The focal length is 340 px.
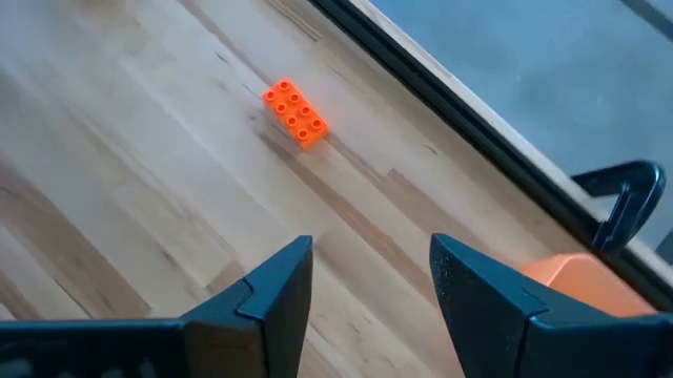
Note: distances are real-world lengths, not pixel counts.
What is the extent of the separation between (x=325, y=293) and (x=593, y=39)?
4.867 feet

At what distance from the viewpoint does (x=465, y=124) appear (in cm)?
33.0

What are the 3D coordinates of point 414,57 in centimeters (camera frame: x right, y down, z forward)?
(7.1, -13.1, 33.8)

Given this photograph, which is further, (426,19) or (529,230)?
(426,19)

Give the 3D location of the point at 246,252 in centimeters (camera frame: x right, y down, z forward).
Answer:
(-8.9, 5.9, 31.5)

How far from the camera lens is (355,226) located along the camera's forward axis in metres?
0.323

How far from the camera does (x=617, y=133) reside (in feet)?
3.937

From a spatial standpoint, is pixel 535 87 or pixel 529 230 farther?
pixel 535 87

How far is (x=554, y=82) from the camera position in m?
1.218

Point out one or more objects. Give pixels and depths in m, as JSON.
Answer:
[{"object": "orange block", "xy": [294, 110], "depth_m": 0.317}]

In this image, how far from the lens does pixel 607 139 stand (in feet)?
3.925

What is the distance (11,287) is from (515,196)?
0.474 m

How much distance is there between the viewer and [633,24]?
1.278 metres

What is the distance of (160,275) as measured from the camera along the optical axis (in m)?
0.309

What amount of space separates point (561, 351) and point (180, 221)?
0.324 metres

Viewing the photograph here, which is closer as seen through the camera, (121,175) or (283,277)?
(283,277)

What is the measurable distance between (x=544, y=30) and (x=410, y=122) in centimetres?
124.2

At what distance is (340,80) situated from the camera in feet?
1.127
